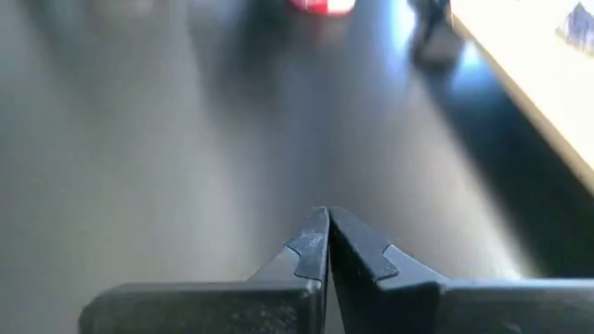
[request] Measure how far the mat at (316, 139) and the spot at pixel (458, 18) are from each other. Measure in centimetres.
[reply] 19.2
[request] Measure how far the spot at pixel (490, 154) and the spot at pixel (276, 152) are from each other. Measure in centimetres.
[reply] 17.9
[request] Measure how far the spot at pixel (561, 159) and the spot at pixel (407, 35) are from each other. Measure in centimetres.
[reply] 19.3
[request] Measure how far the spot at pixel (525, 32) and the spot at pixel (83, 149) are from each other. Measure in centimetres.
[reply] 38.5
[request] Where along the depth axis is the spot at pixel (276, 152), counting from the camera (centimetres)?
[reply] 21.0
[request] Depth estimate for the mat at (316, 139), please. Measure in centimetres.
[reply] 22.4
